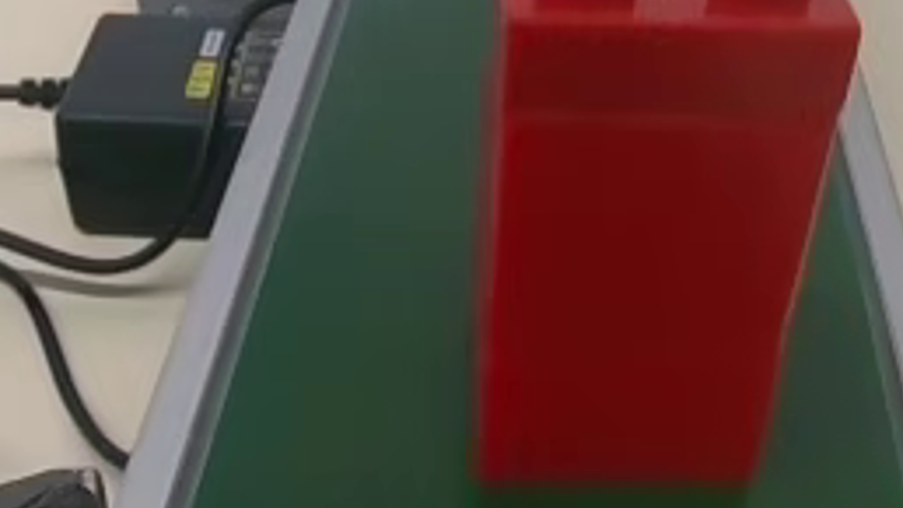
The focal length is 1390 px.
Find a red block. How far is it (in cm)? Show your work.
Pixel: (670, 75)
Edge pixels: (487, 190), (816, 210)
Apparent size = sqrt((816 - 487)^2 + (210 - 190)^2) = 330 px
Real size ≈ 3.1 cm
Distance = focal length * real size / apparent size = 1390 * 3.1 / 330 = 13.1 cm
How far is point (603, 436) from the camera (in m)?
0.151
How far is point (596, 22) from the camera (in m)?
0.121
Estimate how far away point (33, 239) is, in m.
0.305
